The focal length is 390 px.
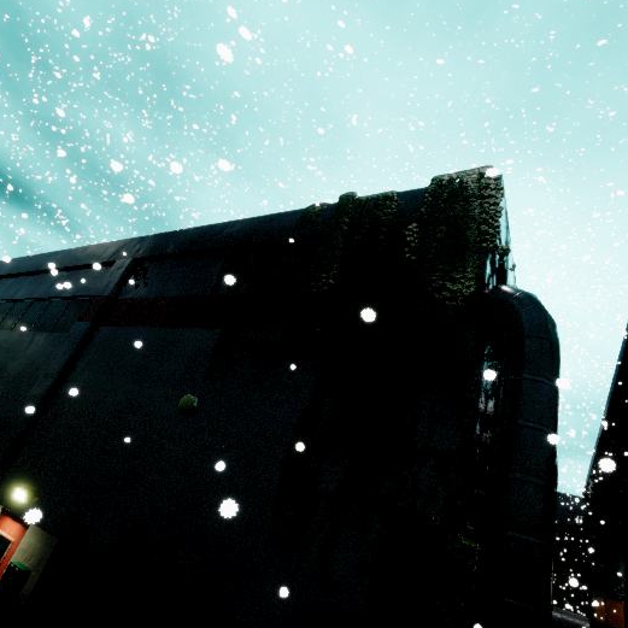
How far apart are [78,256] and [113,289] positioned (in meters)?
4.21

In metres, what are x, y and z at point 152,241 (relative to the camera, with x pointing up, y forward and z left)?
(2.30, 13.14, 5.16)

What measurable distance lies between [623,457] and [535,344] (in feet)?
30.1

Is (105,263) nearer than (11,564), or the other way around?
(11,564)

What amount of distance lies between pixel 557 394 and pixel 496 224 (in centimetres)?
311

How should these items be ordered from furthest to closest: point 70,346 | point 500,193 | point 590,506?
point 590,506
point 70,346
point 500,193

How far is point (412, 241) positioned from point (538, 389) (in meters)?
3.60

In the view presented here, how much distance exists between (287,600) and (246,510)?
151cm

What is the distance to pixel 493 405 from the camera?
28.3 ft

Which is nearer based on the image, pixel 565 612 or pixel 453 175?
pixel 453 175

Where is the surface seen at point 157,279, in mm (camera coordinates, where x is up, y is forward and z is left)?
(1008, 12041, 4621)

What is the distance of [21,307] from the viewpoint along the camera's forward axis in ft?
53.8

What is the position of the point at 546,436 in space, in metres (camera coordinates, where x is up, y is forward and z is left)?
(-1.94, 5.71, -3.69)

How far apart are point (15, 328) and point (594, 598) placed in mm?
45017

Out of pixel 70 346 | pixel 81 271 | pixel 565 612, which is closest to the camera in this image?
pixel 70 346

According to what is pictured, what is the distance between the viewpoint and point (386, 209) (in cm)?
831

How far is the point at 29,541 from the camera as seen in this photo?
8.28 m

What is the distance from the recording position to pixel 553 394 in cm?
606

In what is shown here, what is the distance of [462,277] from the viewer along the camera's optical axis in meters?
6.46

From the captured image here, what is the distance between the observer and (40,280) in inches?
658

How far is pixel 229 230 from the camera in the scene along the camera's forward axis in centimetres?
1114

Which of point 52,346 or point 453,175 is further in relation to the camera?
point 52,346

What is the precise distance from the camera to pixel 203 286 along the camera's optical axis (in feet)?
34.8
